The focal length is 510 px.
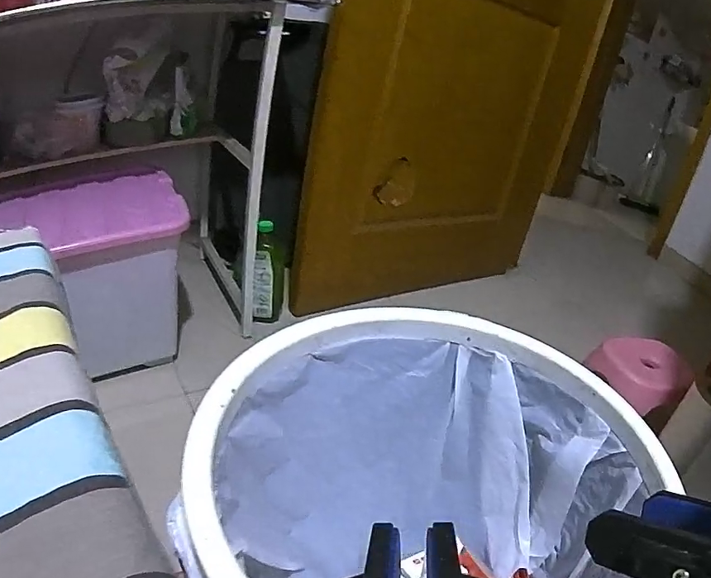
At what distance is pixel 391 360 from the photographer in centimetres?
30.9

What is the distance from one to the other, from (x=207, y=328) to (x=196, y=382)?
0.183m

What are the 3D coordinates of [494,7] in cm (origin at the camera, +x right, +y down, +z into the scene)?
(29.6, -68.9, 104.8)

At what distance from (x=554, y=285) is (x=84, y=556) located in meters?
1.701

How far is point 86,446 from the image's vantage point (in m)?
0.195

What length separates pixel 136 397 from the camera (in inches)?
36.06

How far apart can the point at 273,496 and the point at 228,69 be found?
1128 millimetres

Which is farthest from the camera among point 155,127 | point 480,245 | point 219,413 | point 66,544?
point 480,245

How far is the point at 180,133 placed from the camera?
1097 mm

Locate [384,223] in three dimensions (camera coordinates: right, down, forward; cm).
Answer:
(6.8, -16.0, 123.0)

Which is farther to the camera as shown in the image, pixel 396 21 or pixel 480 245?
pixel 480 245

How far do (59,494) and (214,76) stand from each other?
1203 millimetres

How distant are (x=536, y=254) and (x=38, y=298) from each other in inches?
72.07

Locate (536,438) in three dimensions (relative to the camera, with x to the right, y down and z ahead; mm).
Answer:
(116, 94, 301)

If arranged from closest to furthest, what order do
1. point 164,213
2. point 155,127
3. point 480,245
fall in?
point 164,213
point 155,127
point 480,245

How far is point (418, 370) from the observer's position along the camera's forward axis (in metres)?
0.313

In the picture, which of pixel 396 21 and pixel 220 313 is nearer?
pixel 396 21

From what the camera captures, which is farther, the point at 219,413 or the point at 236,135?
the point at 236,135

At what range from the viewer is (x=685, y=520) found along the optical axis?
14.5 centimetres

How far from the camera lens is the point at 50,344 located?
0.820ft

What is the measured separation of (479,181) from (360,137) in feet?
1.426

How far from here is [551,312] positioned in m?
1.485

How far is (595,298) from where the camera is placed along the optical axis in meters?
1.648
